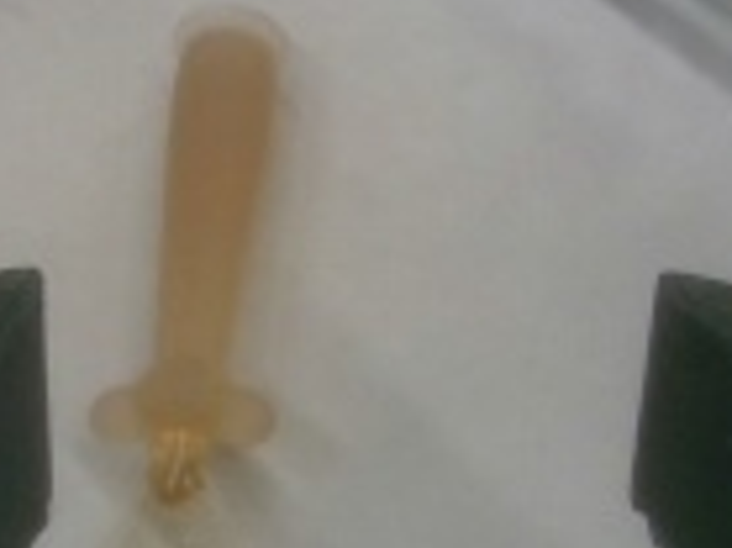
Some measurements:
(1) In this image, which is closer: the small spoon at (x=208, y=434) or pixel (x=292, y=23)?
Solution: That would be the small spoon at (x=208, y=434).
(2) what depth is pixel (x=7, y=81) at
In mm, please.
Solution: I'd estimate 215 millimetres.
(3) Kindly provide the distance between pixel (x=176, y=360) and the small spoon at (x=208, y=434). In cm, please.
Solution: That's roughly 1.3 centimetres.
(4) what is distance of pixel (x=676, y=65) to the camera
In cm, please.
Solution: 21.7 centimetres.
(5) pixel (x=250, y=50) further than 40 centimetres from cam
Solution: no
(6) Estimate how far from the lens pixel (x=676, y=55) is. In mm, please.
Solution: Around 218 millimetres.
